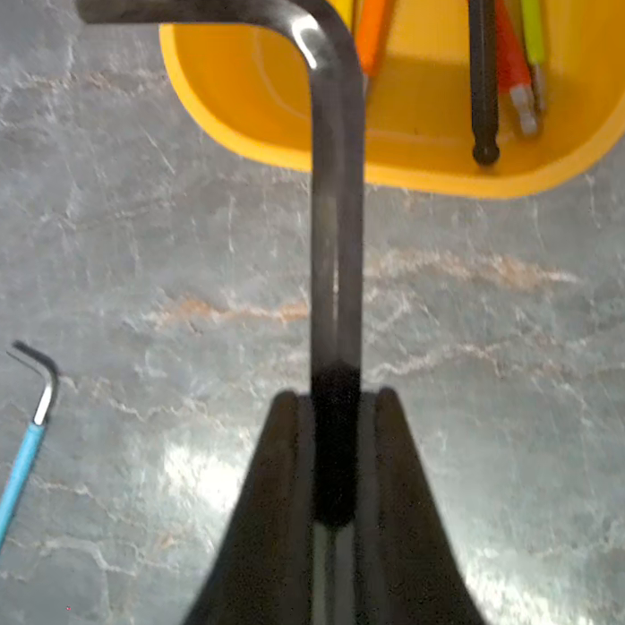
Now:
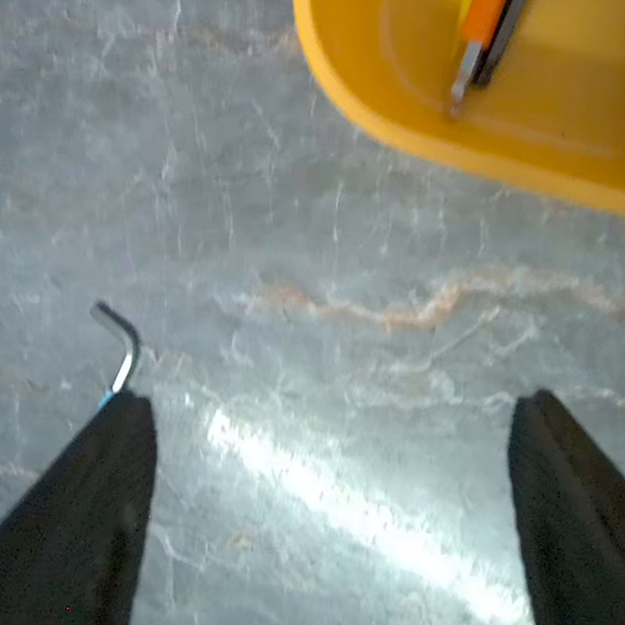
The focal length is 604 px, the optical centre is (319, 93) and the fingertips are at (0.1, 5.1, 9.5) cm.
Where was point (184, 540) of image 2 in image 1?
[115, 550]
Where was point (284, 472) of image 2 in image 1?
[202, 469]
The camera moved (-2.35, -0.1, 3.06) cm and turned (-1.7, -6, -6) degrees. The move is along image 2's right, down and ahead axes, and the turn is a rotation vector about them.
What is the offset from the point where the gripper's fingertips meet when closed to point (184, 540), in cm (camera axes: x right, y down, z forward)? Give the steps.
Match in image 1: (115, 550)
Lens distortion: small
Corrected for the turn = (115, 550) rotated by (1.7, 6, 6) degrees = (144, 489)
Disparity in y = 489 − 540 = -51 px
Pixels from centre = 489 − 93 = 396 px
Depth = (focal length × move down − pixels from centre × move ahead) ÷ disparity = (604 × (-0.1) − 396 × 3.06) ÷ (-51) = (-60.4 − 1211.76) ÷ (-51) = -1272.16 ÷ (-51) = 24.9 cm
Right of the camera ≈ -5.6 cm
Down from the camera ≈ 17.2 cm
Offset = (right, down, depth) − fingertips = (-5.6, 17.2, 24.9) − (0.1, 5.1, 9.5) = (-5.7, 12.1, 15.4) cm
Would closing now pinch that exact spot? no
